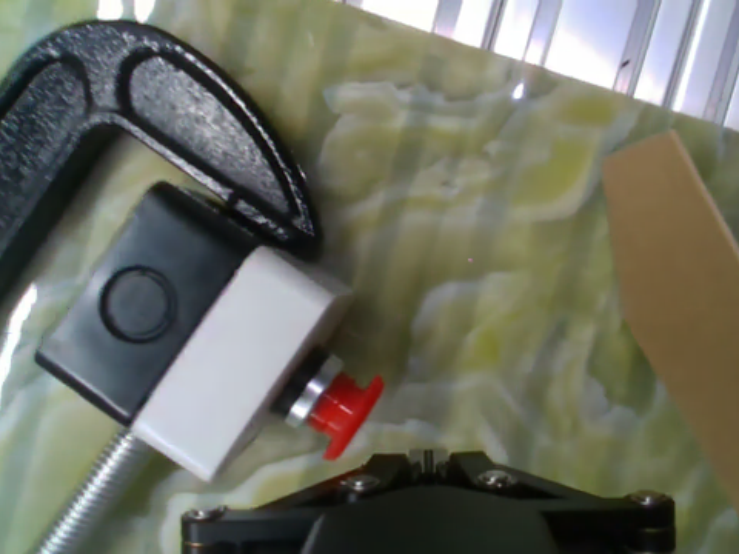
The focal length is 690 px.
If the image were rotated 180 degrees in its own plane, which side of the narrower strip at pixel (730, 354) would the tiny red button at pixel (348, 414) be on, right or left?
right
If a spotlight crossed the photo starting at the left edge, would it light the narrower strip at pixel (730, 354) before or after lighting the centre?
after
